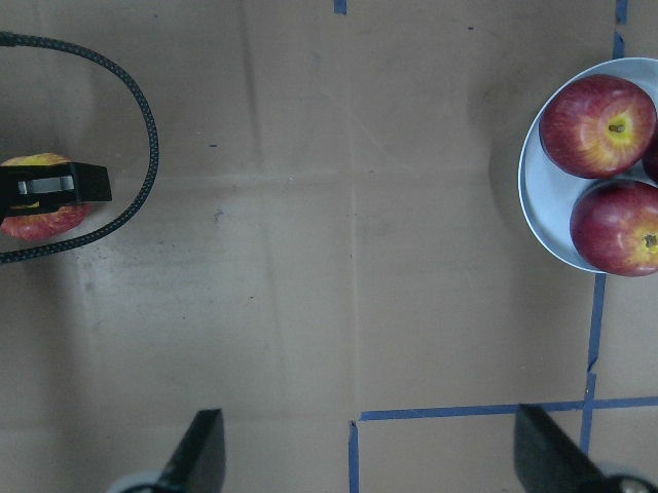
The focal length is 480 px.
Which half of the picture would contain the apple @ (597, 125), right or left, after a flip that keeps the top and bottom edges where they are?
left
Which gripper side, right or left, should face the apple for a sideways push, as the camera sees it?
right
